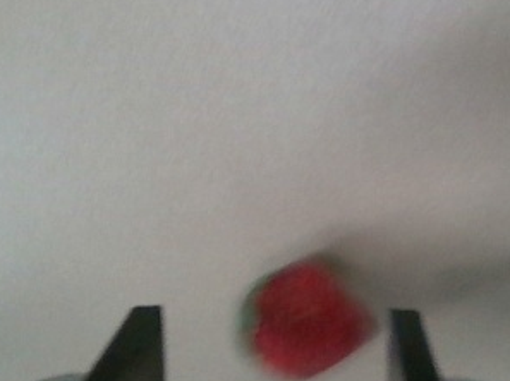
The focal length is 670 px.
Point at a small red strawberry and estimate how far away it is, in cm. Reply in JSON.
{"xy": [304, 321], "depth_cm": 19.7}
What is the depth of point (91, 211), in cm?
22.8
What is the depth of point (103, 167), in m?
0.22
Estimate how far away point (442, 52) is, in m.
0.18
